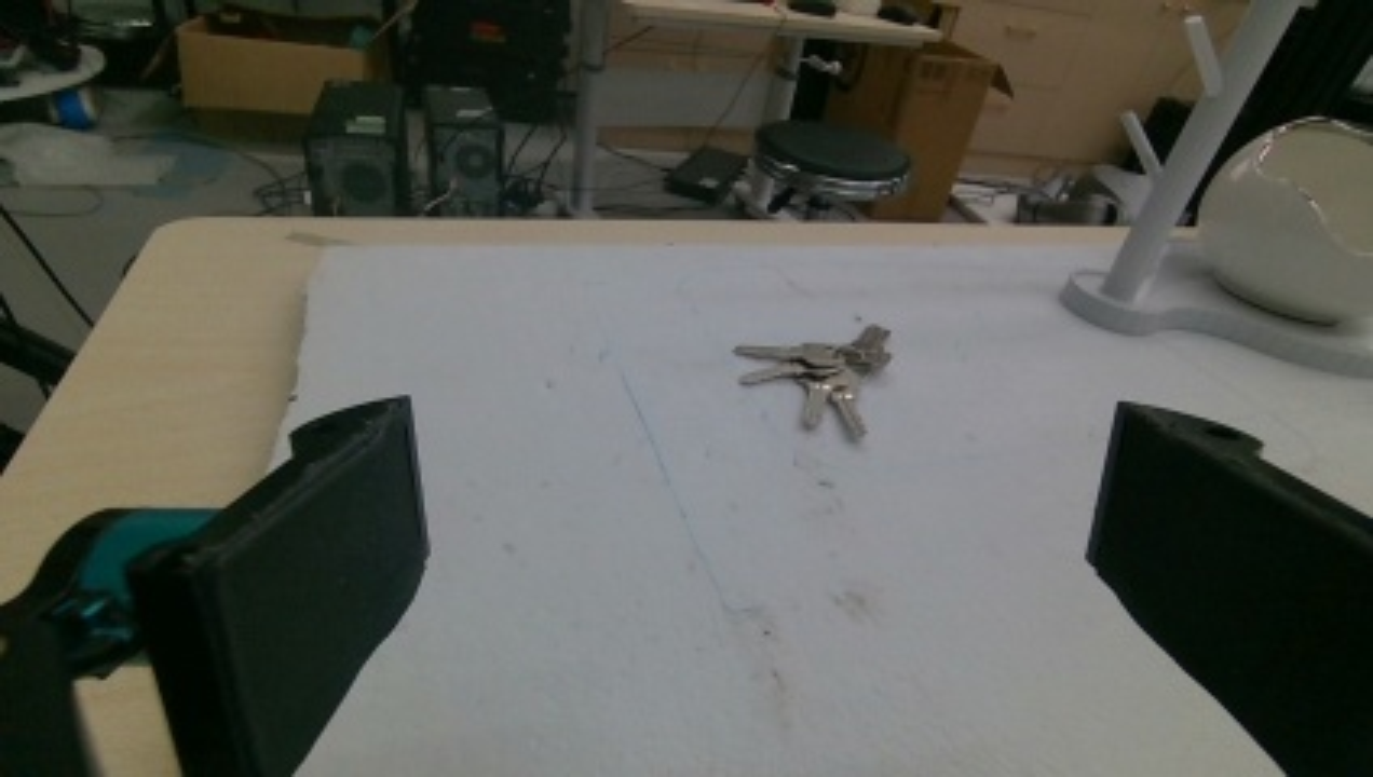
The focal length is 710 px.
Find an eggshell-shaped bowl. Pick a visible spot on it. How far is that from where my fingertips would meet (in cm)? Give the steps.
Where the fingertips would meet: at (746, 434), depth: about 11.4 cm
Eggshell-shaped bowl: at (1283, 218), depth: about 41.7 cm
Ahead = object depth - fingertip depth = 41.7 - 11.4 = 30.3 cm
Right of the fingertips: about 34.8 cm
Down from the fingertips: about -10.9 cm
Straight-line distance = sqrt(ahead^2 + right^2 + down^2) = sqrt(30.3^2 + 34.8^2 + (-10.9)^2) = 47.4 cm
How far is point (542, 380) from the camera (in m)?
0.30
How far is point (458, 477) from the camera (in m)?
0.25
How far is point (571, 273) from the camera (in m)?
0.38
